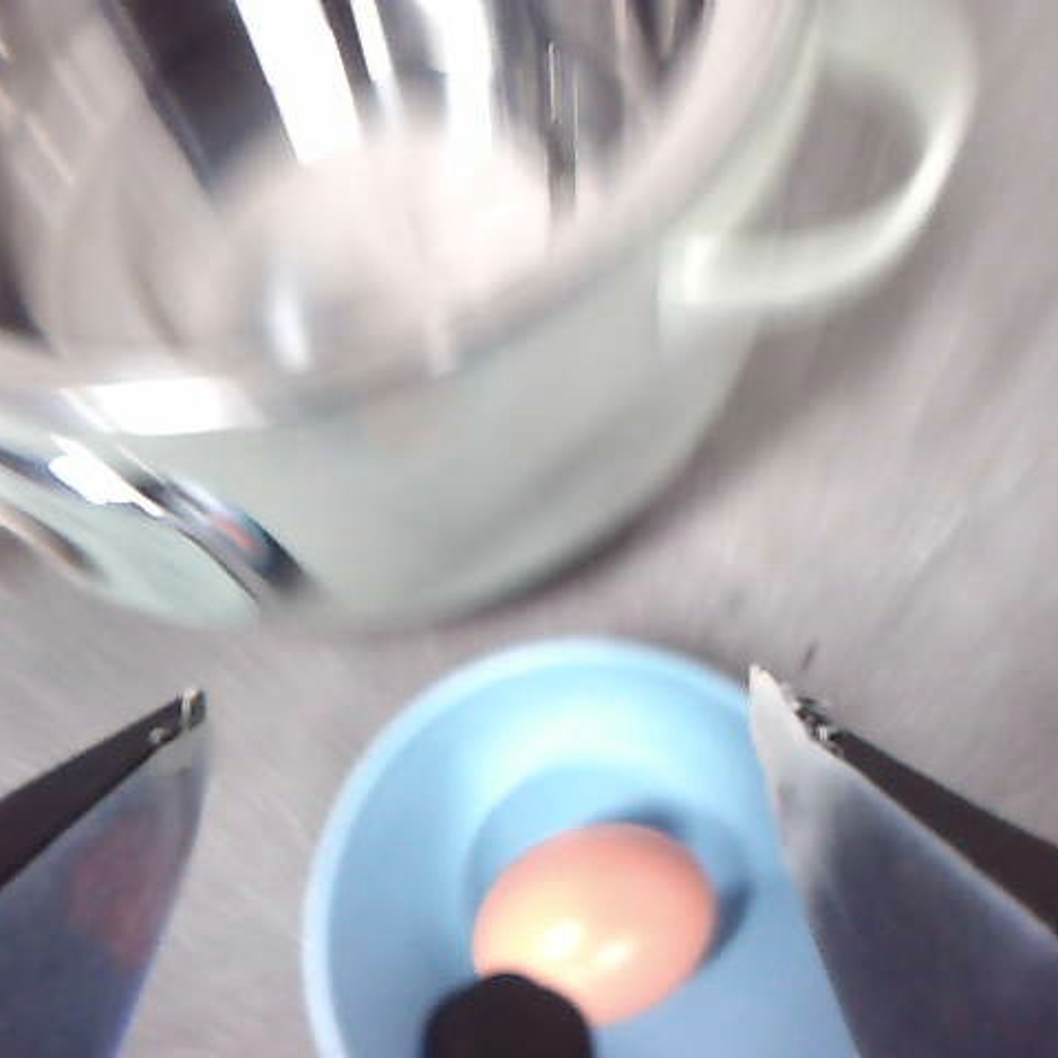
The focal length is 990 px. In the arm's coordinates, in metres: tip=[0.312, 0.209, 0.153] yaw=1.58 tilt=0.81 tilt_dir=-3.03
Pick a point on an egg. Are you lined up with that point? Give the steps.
Egg: at (596, 909)
Spot straight below the gripper: (535, 840)
Offset right in the image ≈ 0.015 m
Offset up in the image ≈ -0.016 m
Image right, in the arm's axes = (cos(yaw), sin(yaw)) = (cos(1.58), sin(1.58)) = (-0.009, 1.000)
Image up, in the arm's axes = (-sin(yaw), cos(yaw)) = (-1.000, -0.009)
Move = offset right × image right + offset up × image up = 0.015 × (-0.009, 1.000) + (-0.016) × (-1.000, -0.009) = (0.016, 0.015) m
Goal = tip + move = (0.312, 0.209) + (0.016, 0.015) = (0.328, 0.224) m
Length of the move = √(0.016² + 0.015²) = 0.022 m
Lined up (within 0.02 m)? 0.022 ≥ 0.02, so no
